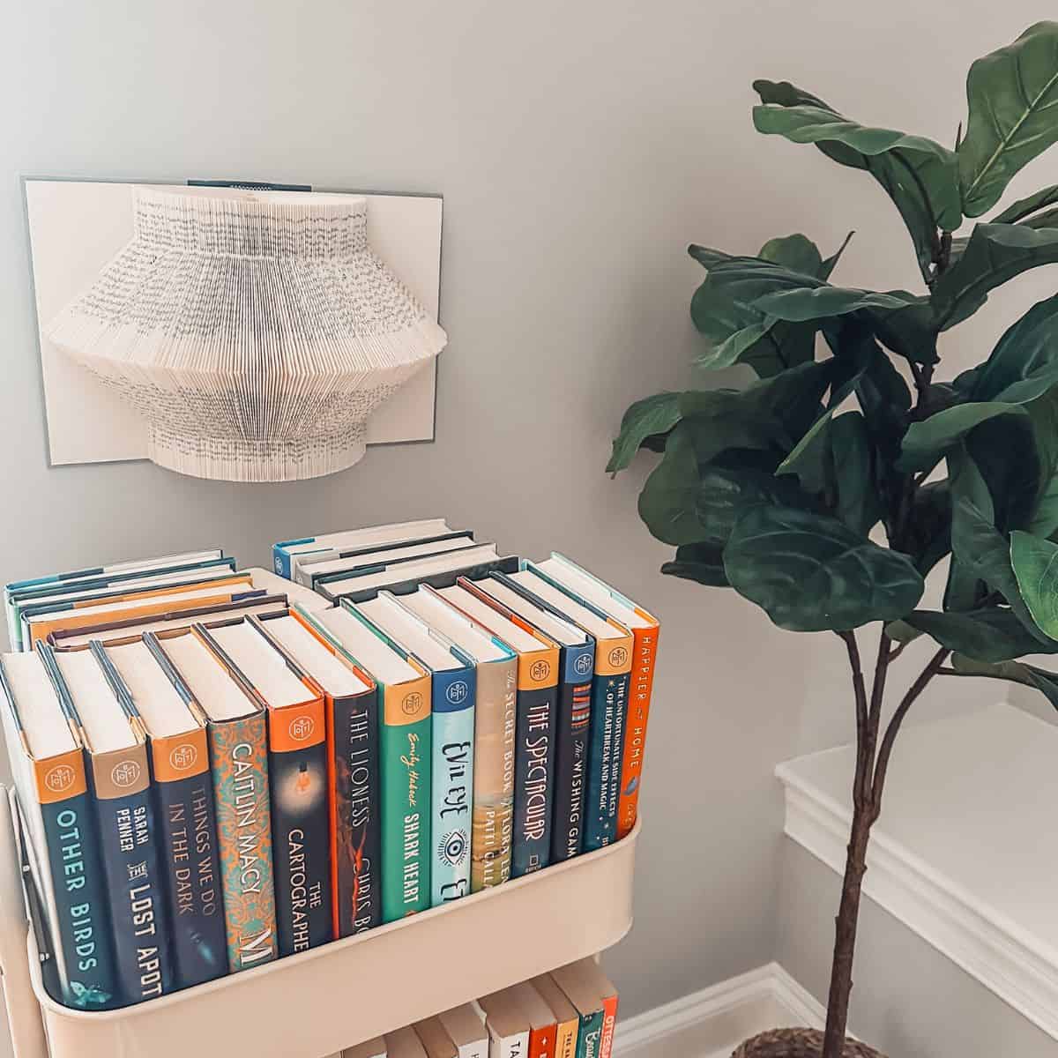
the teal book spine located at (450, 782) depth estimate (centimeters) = 108
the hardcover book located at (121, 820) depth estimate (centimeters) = 96
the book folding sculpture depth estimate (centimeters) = 112
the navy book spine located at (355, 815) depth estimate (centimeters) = 105
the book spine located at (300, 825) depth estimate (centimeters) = 103
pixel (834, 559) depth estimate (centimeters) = 123
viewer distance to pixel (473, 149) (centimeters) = 135
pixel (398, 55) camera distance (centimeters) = 129
